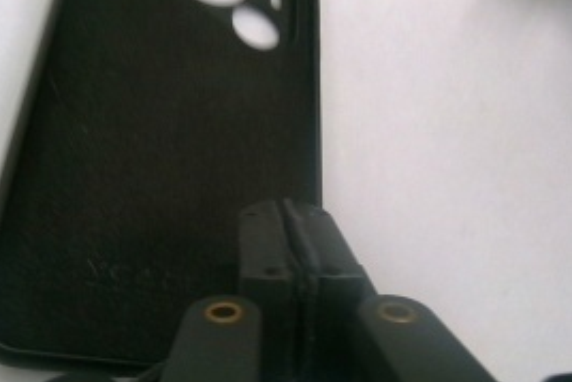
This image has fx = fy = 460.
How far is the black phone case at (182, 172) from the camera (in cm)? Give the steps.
Physical size: about 8.5 cm
Opposite edges: (5, 172), (319, 172)
Size in the image = 319 - 5 = 314 px
Distance from the camera = focal length * physical size / size in the image = 460 * 8.5 / 314 = 12.5 cm
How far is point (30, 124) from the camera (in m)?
0.11
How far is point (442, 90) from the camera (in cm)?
18.1
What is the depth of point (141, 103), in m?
0.13
